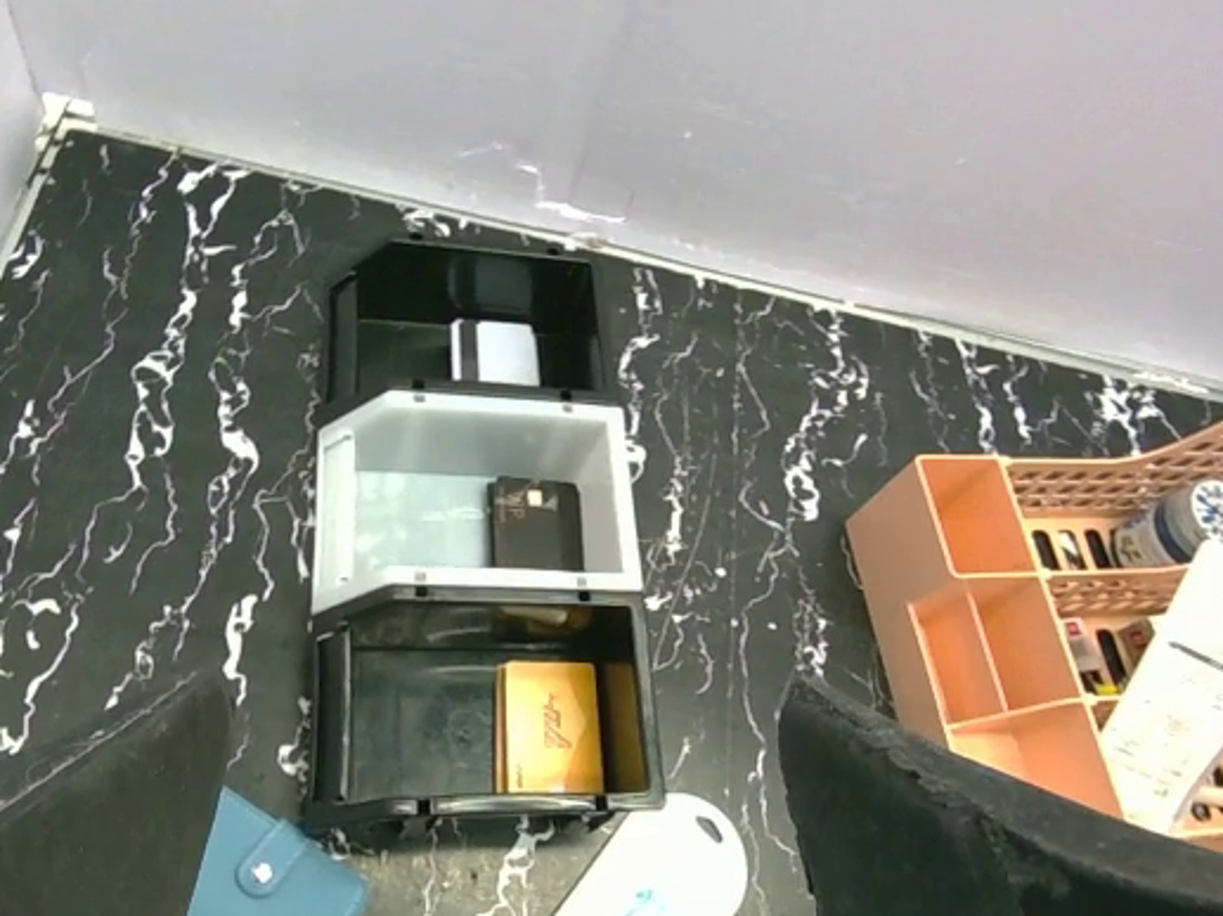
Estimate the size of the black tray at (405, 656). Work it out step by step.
Real size: about 18.1 cm
Edges: (314, 711), (652, 700)
Size in pixels = sqrt((652 - 314)^2 + (711 - 700)^2) = 338 px
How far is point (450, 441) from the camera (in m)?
0.572
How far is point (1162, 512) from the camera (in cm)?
65.7
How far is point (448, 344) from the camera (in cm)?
65.2
